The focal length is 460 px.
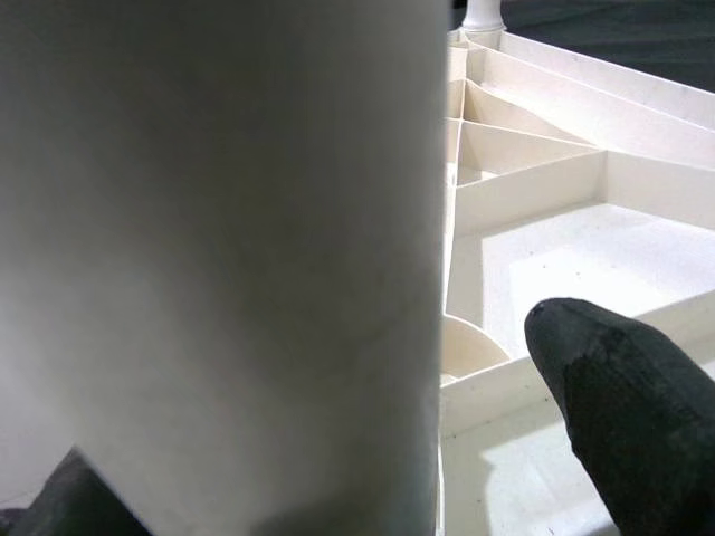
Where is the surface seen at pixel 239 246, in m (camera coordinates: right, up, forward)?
(-0.014, 0.003, 0.051)

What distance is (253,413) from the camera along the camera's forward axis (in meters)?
0.062

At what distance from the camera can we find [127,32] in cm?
3.9

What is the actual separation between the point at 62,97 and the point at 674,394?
0.080 meters

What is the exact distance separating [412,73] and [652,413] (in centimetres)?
5.6

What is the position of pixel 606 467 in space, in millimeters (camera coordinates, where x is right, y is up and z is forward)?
(37, -30, 70)

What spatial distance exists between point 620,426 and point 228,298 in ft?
0.193

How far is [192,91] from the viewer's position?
0.139 feet

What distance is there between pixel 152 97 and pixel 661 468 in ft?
0.249

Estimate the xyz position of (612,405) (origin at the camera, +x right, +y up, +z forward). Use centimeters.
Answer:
(3.8, -2.1, 6.9)

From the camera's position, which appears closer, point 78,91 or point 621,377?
point 78,91

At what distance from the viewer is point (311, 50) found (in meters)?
0.046

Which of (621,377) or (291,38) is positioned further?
(621,377)

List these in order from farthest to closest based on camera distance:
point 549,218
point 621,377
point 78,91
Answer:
point 549,218 > point 621,377 > point 78,91

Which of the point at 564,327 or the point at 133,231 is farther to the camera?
the point at 564,327

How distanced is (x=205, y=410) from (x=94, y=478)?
0.84 inches

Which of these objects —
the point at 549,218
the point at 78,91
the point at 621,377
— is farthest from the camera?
the point at 549,218

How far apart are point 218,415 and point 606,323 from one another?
0.063 metres

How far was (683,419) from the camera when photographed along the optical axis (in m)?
0.060

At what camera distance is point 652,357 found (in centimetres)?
6.6

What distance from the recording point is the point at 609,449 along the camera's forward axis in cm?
6.9

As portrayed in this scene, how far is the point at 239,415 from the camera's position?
61 millimetres

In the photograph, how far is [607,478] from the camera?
0.071 metres
